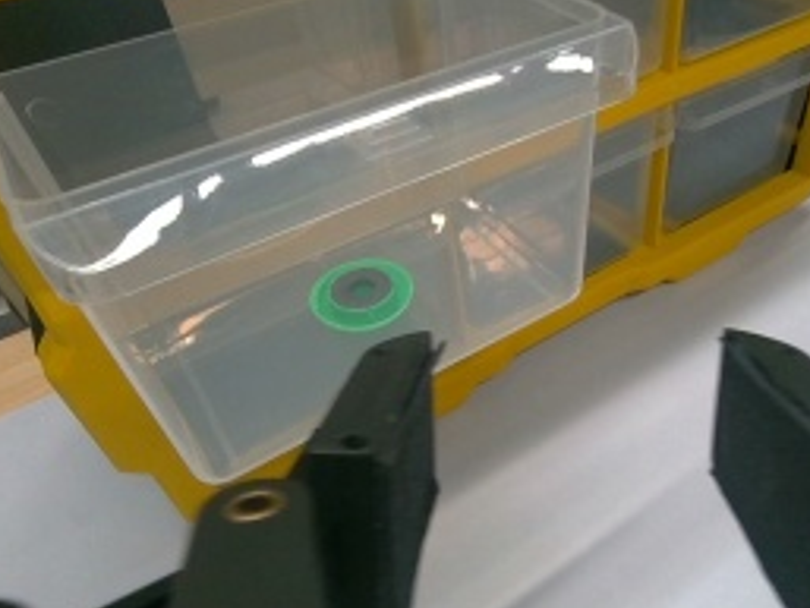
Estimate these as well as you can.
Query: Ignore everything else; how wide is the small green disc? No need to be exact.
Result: 1 inch.
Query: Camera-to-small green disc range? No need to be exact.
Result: 6 inches.
